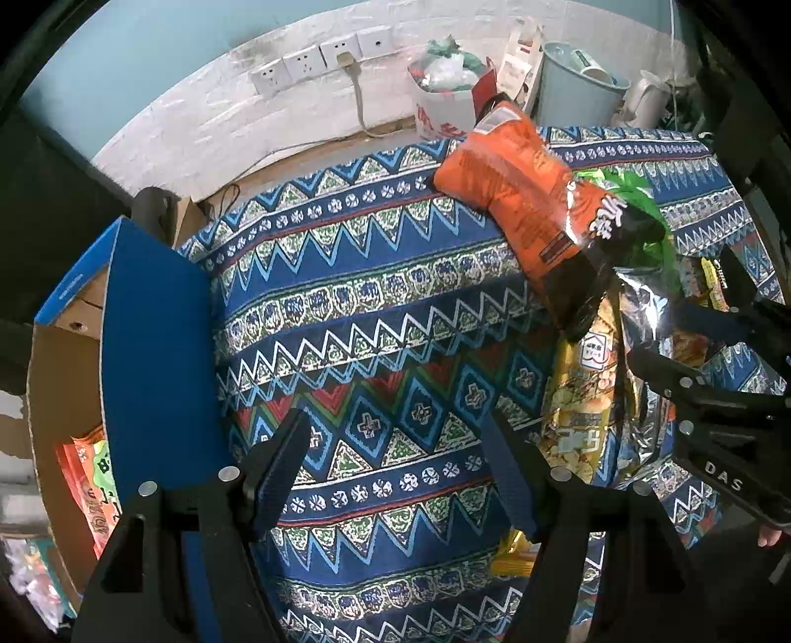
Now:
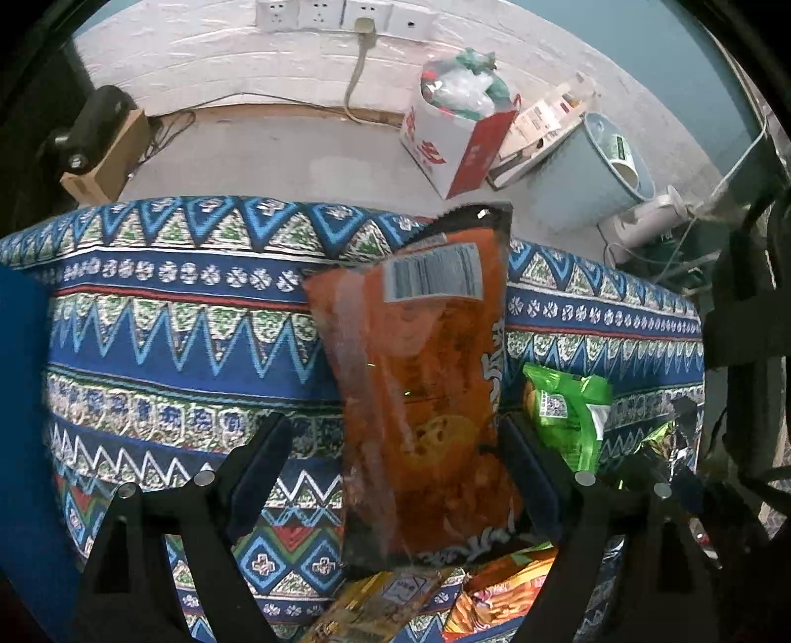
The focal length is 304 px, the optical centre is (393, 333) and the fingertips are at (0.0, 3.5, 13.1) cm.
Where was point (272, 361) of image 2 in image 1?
[432, 229]
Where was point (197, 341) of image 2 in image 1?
[374, 235]
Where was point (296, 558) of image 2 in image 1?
[500, 378]
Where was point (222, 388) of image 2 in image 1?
[404, 256]
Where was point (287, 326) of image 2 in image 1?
[432, 206]
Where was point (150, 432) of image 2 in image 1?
[352, 307]
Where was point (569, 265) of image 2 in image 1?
[576, 128]
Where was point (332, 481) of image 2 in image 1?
[504, 294]
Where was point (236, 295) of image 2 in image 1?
[391, 201]
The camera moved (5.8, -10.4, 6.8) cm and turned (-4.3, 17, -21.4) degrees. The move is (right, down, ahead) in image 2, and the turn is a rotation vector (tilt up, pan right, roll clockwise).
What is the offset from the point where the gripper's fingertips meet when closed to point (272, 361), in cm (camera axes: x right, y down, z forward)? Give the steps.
In image 1: (432, 229)
Lens distortion: small
Without the rotation = (432, 229) rotated by (4.3, -17, 21.4) degrees = (383, 210)
Parallax in y = 210 - 361 = -151 px
Pixels from centre = 210 - 333 = -123 px
Depth = (focal length * move down - pixels from centre * move ahead) / parallax = (304 * (-10.4) - (-123) * 6.8) / (-151) = (-3161.6 - (-836.4)) / (-151) = -2325.2 / (-151) = 15.4 cm
Right of the camera ≈ -6.5 cm
Down from the camera ≈ 1.5 cm
Offset = (right, down, depth) - fingertips = (-6.5, 1.5, 15.4) - (0.0, 3.5, 13.1) = (-6.5, -2.0, 2.3) cm
Is that point where the fingertips would close? no
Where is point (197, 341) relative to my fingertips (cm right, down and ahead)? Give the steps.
In image 1: (374, 235)
Lens distortion: large, but it has little effect on this depth
Without the rotation = (374, 235) rotated by (4.3, -17, 21.4) degrees = (325, 187)
Parallax in y = 187 - 341 = -154 px
Pixels from centre = 187 - 333 = -146 px
Depth = (focal length * move down - pixels from centre * move ahead) / parallax = (304 * (-10.4) - (-146) * 6.8) / (-154) = (-3161.6 - (-992.8)) / (-154) = -2168.8 / (-154) = 14.1 cm
Right of the camera ≈ -10.7 cm
Down from the camera ≈ 0.4 cm
Offset = (right, down, depth) - fingertips = (-10.7, 0.4, 14.1) - (0.0, 3.5, 13.1) = (-10.7, -3.1, 1.0) cm
Is that point where the fingertips would close? no
